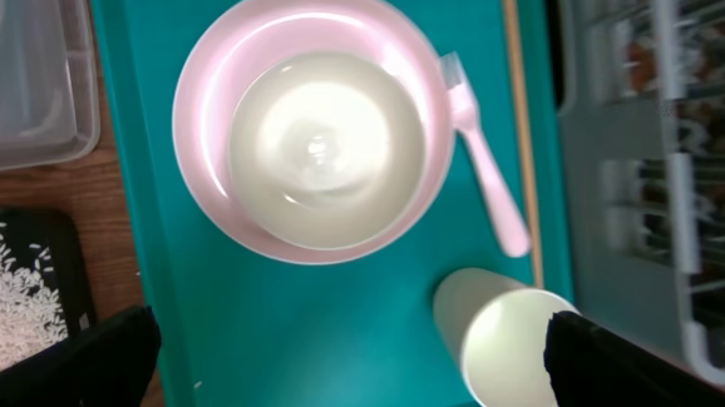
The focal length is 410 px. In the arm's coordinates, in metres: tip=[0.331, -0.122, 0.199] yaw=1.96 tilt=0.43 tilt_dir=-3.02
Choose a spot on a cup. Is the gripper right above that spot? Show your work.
Cup: at (507, 382)
Where the gripper would land: (318, 218)
Offset right in the image: about 0.110 m
Offset up in the image: about -0.090 m
Image right, in the arm's axes = (cos(yaw), sin(yaw)) = (cos(1.96), sin(1.96)) = (-0.379, 0.925)
Image up, in the arm's axes = (-sin(yaw), cos(yaw)) = (-0.925, -0.379)
Move = offset right * image right + offset up * image up = 0.110 * (-0.379, 0.925) + (-0.090) * (-0.925, -0.379) = (0.042, 0.136) m
New position = tip + move = (0.331, -0.122) + (0.042, 0.136) = (0.373, 0.014) m
Distance to move = sqrt(0.042^2 + 0.136^2) = 0.142 m
Lined up (within 0.02 m)? 0.142 >= 0.02, so no
